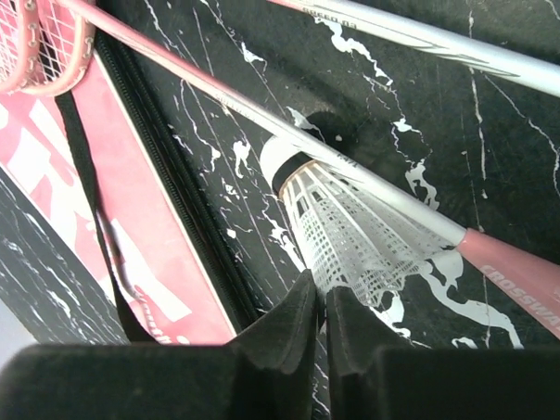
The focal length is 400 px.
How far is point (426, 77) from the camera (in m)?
0.134
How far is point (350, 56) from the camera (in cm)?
14.4
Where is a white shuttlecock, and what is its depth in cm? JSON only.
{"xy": [364, 246], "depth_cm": 13.3}
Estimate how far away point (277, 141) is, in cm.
16.2
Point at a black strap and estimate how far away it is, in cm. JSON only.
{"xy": [70, 125], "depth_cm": 24.4}
